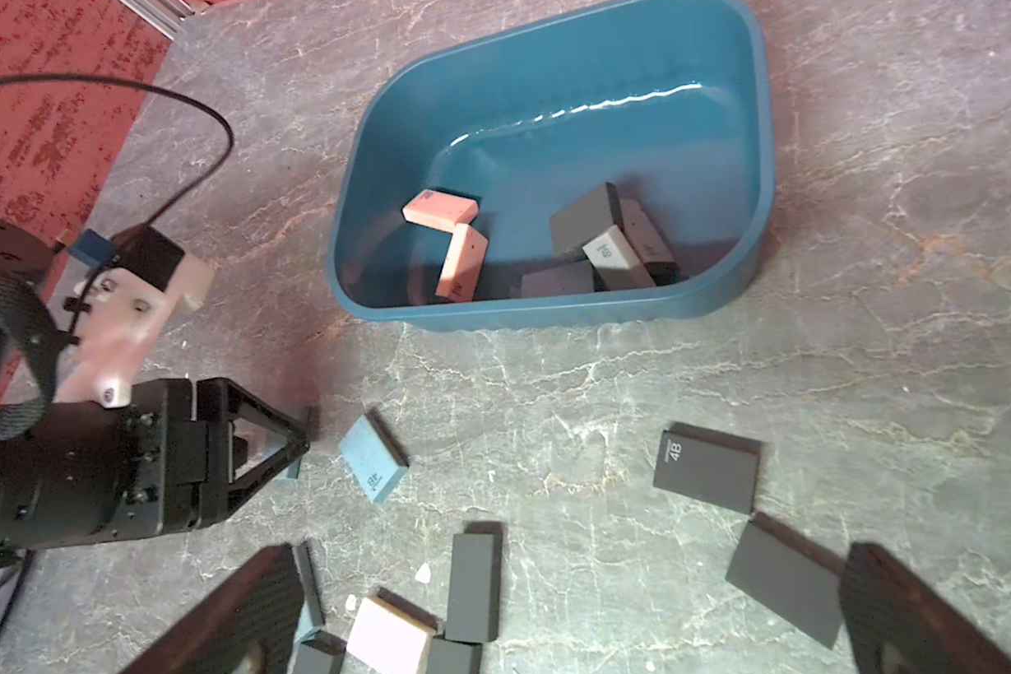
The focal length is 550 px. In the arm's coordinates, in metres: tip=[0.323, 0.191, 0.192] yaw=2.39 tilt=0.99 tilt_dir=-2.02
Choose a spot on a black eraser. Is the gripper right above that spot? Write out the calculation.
Black eraser: at (783, 573)
Spot straight below the gripper: (732, 572)
Offset right in the picture ≈ 0.021 m
Offset up in the picture ≈ 0.000 m
Picture right, in the arm's axes = (cos(yaw), sin(yaw)) = (cos(2.39), sin(2.39)) = (-0.731, 0.683)
Picture up, in the arm's axes = (-sin(yaw), cos(yaw)) = (-0.683, -0.731)
Move = offset right * picture right + offset up * picture up = 0.021 * (-0.731, 0.683) + 0.000 * (-0.683, -0.731) = (-0.015, 0.014) m
Goal = tip + move = (0.323, 0.191) + (-0.015, 0.014) = (0.308, 0.205) m
Distance to move = sqrt((-0.015)^2 + 0.014^2) = 0.021 m
Lined up (within 0.02 m)? 0.021 >= 0.02, so no
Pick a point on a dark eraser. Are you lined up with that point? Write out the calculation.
Dark eraser: at (475, 549)
Spot straight below the gripper: (732, 572)
Offset right in the picture ≈ -0.126 m
Offset up in the picture ≈ 0.008 m
Picture right, in the arm's axes = (cos(yaw), sin(yaw)) = (cos(2.39), sin(2.39)) = (-0.731, 0.683)
Picture up, in the arm's axes = (-sin(yaw), cos(yaw)) = (-0.683, -0.731)
Move = offset right * picture right + offset up * picture up = -0.126 * (-0.731, 0.683) + 0.008 * (-0.683, -0.731) = (0.087, -0.092) m
Goal = tip + move = (0.323, 0.191) + (0.087, -0.092) = (0.410, 0.099) m
Distance to move = sqrt(0.087^2 + (-0.092)^2) = 0.127 m
Lined up (within 0.02 m)? 0.127 >= 0.02, so no
